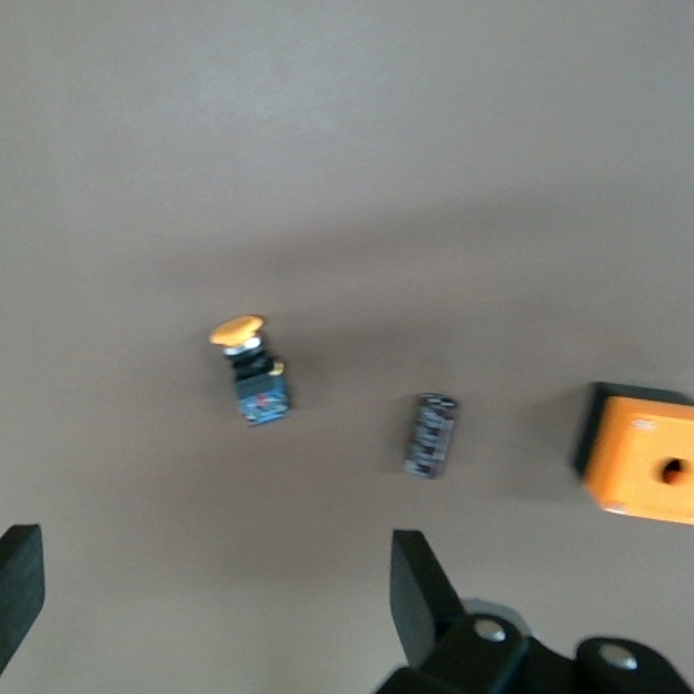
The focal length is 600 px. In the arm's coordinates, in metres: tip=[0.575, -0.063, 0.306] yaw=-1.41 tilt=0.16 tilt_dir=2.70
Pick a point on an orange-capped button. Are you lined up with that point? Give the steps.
Orange-capped button: pixel (252, 369)
Going straight down, the gripper lands at: (280, 306)
Offset right in the image: about -0.019 m
Offset up in the image: about -0.043 m
Image right, in the arm's axes = (cos(yaw), sin(yaw)) = (cos(-1.41), sin(-1.41)) = (0.160, -0.987)
Image up, in the arm's axes = (-sin(yaw), cos(yaw)) = (0.987, 0.160)
Move = offset right * image right + offset up * image up = -0.019 * (0.160, -0.987) + (-0.043) * (0.987, 0.160) = (-0.045, 0.012) m
New position = tip + move = (0.575, -0.063) + (-0.045, 0.012) = (0.530, -0.051) m
Distance to move = sqrt((-0.045)^2 + 0.012^2) = 0.047 m
Lined up (within 0.02 m)? 0.047 >= 0.02, so no
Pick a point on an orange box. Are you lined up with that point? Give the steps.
Orange box: pixel (662, 458)
Going straight down, the gripper lands at: (280, 306)
Offset right in the image: about 0.266 m
Offset up in the image: about -0.091 m
Image right, in the arm's axes = (cos(yaw), sin(yaw)) = (cos(-1.41), sin(-1.41)) = (0.160, -0.987)
Image up, in the arm's axes = (-sin(yaw), cos(yaw)) = (0.987, 0.160)
Move = offset right * image right + offset up * image up = 0.266 * (0.160, -0.987) + (-0.091) * (0.987, 0.160) = (-0.047, -0.277) m
New position = tip + move = (0.575, -0.063) + (-0.047, -0.277) = (0.528, -0.340) m
Distance to move = sqrt((-0.047)^2 + (-0.277)^2) = 0.281 m
Lined up (within 0.02 m)? 0.281 >= 0.02, so no
